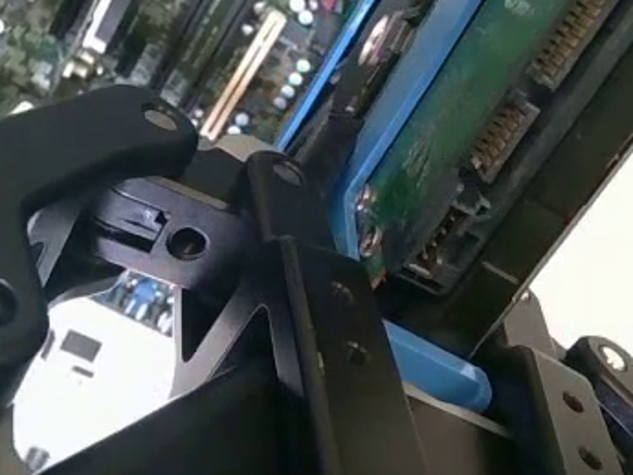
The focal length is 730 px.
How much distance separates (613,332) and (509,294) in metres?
0.485

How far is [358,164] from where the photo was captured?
0.137m

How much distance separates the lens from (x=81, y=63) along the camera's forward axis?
0.376 m

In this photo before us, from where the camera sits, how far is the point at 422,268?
0.117 m

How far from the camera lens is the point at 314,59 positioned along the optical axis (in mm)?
427

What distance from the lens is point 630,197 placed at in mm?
498

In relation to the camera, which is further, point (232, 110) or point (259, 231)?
point (232, 110)

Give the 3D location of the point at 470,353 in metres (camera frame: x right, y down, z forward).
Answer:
(0.025, 0.019, 0.118)

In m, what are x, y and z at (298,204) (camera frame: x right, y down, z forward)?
(-0.003, -0.005, 0.113)

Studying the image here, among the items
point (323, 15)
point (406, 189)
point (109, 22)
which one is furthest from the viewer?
point (323, 15)

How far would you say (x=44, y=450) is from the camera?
0.594 metres

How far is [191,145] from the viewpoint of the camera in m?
0.113

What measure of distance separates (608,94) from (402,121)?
39 mm

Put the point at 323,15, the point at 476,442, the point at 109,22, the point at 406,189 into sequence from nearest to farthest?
1. the point at 476,442
2. the point at 406,189
3. the point at 109,22
4. the point at 323,15

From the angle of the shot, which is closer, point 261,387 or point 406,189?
point 261,387

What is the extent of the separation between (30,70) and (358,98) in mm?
341

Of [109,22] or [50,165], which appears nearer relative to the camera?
[50,165]

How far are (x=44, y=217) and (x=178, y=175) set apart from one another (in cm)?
2.2

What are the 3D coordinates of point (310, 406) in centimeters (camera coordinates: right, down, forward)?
(0.0, 1.7, 7.5)

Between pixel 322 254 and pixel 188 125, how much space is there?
0.106 feet

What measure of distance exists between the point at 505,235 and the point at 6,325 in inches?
2.87

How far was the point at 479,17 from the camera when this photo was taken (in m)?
0.122

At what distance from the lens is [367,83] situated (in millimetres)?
151
